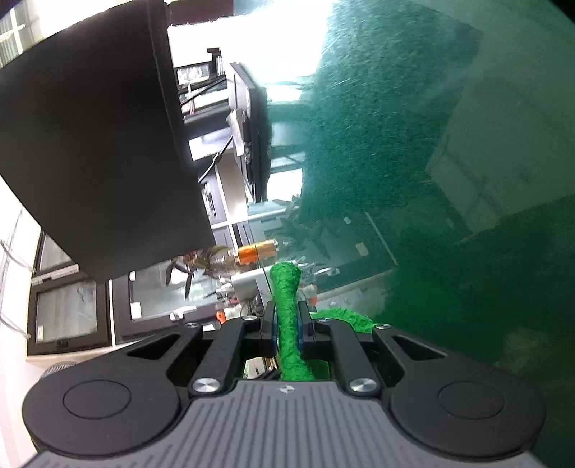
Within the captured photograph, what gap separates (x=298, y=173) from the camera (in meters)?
0.25

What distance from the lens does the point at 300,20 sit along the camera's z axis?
0.14 metres

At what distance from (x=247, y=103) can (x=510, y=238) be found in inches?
13.83

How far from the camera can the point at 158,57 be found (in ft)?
0.79

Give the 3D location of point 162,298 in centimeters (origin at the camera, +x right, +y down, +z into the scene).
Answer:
(-66.8, 30.0, 135.1)

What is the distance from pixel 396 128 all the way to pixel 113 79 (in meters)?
0.33

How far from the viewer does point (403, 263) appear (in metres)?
0.12

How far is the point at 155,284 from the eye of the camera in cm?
141.7

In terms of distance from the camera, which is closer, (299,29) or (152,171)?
(299,29)

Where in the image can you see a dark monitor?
(90,143)

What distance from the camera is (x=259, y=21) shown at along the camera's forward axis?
0.723 feet

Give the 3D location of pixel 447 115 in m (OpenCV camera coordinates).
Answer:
(0.058, -0.045, 0.074)

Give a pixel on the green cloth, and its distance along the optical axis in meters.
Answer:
(286,298), 0.138 meters

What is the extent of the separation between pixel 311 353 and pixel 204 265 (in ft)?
2.51

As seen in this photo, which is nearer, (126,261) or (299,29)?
(299,29)

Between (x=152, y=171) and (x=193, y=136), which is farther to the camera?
(x=193, y=136)

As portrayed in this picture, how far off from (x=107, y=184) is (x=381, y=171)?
0.42 meters

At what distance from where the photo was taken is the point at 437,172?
88 millimetres

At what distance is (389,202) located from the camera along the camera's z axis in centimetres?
12.6
